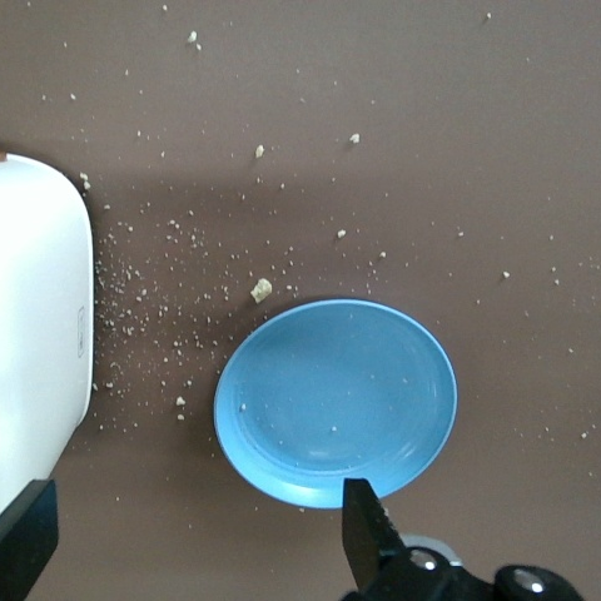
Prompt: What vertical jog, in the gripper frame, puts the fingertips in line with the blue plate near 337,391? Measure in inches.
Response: down by 1.2

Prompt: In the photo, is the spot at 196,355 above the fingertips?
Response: yes

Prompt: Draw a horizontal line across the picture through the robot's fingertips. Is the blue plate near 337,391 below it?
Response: no

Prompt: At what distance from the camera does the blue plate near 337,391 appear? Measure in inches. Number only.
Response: 16.2

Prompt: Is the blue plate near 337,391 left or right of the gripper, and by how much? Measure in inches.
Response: right by 3.9

